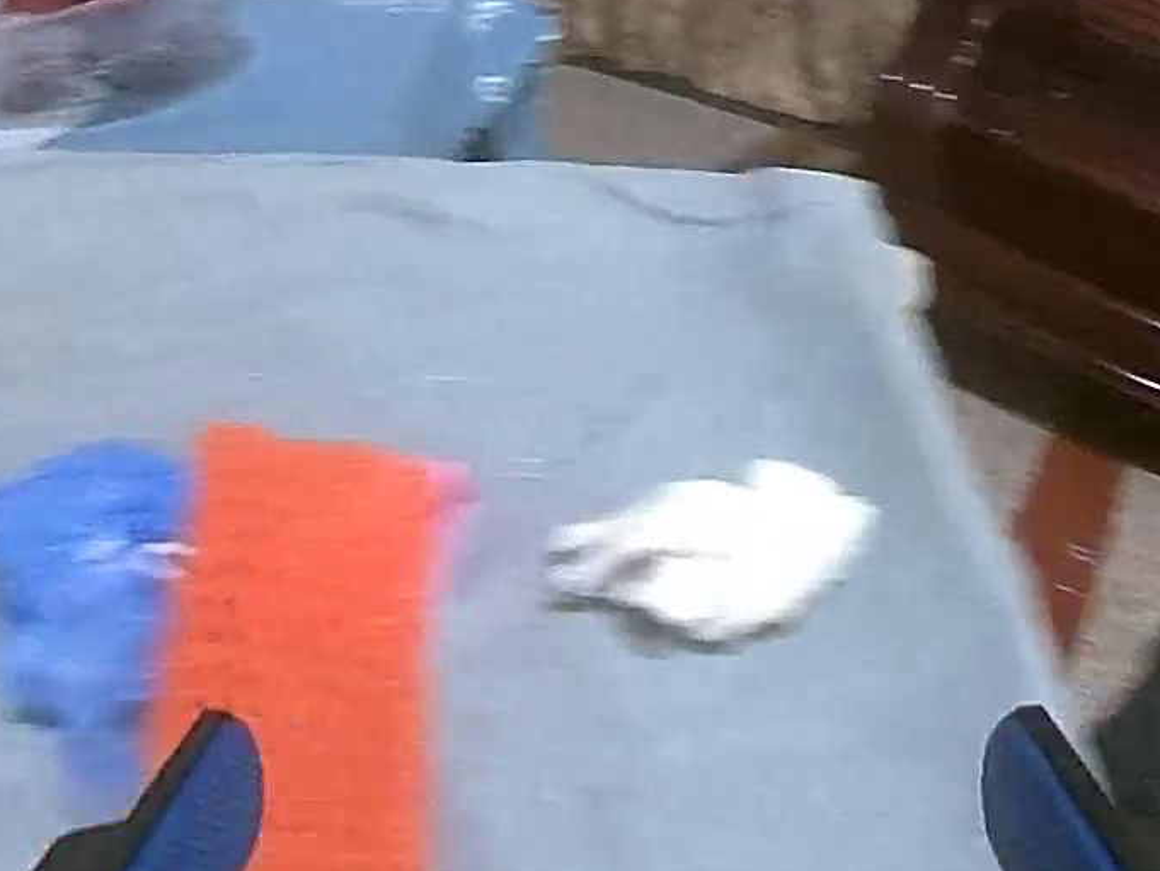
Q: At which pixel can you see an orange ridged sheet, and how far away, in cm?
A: column 312, row 686, 24.4 centimeters
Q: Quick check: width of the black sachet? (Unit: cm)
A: not found
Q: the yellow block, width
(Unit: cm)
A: not in this picture
